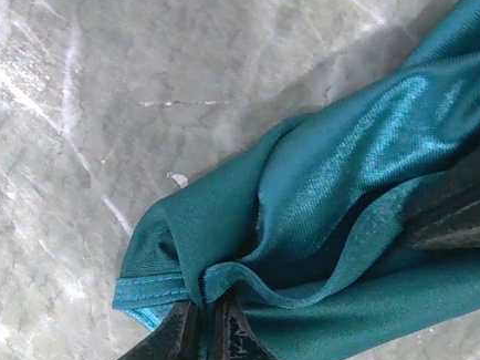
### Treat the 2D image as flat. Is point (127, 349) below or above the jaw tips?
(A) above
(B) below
B

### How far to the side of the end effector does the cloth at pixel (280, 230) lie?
Right 2 cm.

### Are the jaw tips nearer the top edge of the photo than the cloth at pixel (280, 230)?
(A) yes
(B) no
B

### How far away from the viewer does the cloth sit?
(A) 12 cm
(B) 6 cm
A

